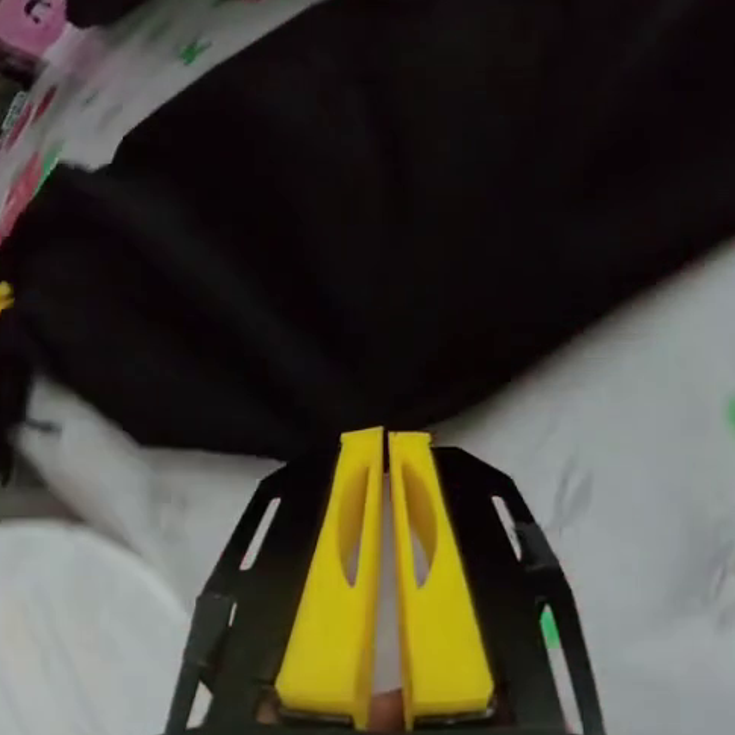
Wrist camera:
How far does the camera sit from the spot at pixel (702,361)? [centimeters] 13.4 centimeters
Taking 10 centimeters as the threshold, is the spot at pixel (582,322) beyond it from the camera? yes
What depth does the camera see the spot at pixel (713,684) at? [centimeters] 10.0 centimeters
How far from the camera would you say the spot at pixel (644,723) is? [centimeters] 10.8 centimeters
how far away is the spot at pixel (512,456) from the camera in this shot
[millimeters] 160 millimeters
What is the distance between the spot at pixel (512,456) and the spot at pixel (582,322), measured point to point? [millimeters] 61 millimeters
